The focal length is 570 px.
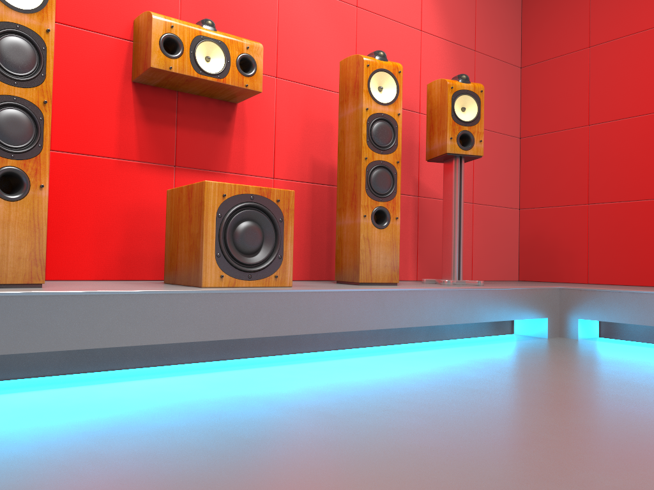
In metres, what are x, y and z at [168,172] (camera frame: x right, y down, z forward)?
(-0.68, -0.31, 2.45)

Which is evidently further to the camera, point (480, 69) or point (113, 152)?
point (480, 69)

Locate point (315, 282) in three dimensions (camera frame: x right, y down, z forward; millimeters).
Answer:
(-55, 176, 2625)

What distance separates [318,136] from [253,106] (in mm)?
394

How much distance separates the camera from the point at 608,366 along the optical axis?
6.55 ft

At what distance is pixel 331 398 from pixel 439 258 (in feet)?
7.09

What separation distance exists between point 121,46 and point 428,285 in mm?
1684

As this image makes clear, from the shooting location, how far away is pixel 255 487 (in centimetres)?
85

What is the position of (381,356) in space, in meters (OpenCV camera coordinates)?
(0.20, 0.41, 2.11)

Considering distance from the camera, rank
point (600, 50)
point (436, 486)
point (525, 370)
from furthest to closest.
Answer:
point (600, 50) → point (525, 370) → point (436, 486)

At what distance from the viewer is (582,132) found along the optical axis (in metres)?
3.60

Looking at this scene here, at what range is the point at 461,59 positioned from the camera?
11.8 ft

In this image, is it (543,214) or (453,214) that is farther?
(543,214)

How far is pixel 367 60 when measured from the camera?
2.46 metres

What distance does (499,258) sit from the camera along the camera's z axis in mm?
3817

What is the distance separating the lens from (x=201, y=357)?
1.90 meters

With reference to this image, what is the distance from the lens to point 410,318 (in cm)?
221

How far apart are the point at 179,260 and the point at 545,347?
1.58m

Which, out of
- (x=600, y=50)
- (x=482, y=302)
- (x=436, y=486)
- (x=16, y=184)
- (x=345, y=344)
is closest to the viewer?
(x=436, y=486)

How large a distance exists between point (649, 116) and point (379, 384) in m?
2.66

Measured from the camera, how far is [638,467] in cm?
98

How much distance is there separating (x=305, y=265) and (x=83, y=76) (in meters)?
1.31

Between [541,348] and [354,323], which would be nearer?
[354,323]
